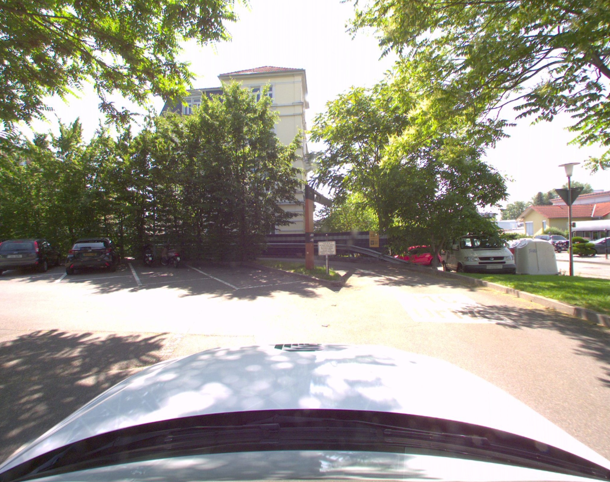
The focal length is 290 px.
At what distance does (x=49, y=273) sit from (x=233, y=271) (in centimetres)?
805

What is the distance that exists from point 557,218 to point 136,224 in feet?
193

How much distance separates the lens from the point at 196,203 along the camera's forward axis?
1386 centimetres

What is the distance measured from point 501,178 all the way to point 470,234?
296cm

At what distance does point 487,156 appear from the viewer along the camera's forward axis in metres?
13.7

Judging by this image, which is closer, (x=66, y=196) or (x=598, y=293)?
(x=598, y=293)

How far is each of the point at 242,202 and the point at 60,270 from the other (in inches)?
353

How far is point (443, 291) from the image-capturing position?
7.80 metres

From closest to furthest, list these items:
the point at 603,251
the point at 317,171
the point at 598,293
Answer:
the point at 598,293 < the point at 317,171 < the point at 603,251

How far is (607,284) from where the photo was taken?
26.3 feet

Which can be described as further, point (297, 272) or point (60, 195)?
point (60, 195)

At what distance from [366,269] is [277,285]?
4.74 m

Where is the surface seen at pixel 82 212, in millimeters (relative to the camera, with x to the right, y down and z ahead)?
(-11651, -1494, 14707)

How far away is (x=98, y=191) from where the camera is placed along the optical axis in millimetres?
14296

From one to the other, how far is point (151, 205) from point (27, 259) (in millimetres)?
5265

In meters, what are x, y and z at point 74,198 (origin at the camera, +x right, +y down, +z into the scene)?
(-12.11, -2.23, 14.72)

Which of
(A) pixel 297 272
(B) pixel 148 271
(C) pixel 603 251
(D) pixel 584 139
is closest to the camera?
(D) pixel 584 139

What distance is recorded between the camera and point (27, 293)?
820cm

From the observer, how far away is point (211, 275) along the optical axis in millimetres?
11196

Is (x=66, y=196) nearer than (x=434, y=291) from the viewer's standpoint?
No

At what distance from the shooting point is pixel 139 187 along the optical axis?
552 inches

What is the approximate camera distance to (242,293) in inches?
310

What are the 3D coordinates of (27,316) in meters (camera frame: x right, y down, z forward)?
(-5.77, 1.55, 5.84)
